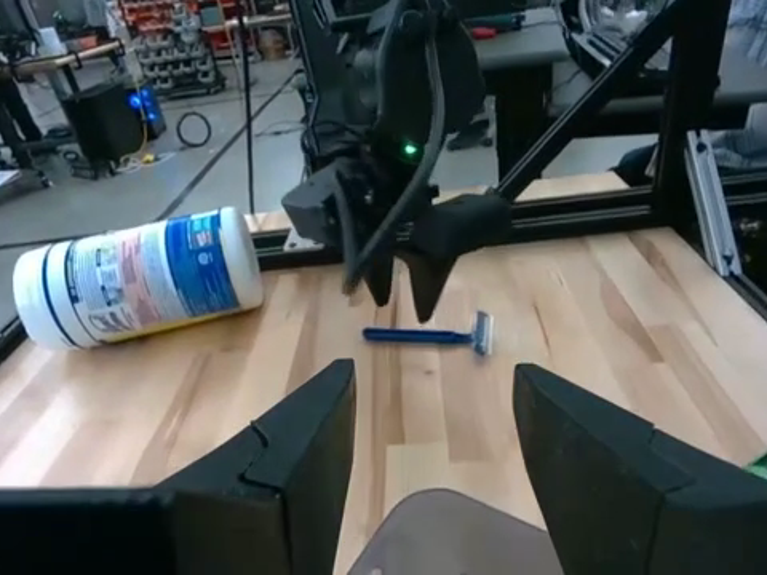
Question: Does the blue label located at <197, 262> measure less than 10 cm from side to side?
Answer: yes

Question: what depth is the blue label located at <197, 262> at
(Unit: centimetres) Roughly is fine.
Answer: 48

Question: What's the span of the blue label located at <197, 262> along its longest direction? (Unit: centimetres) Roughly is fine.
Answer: 9

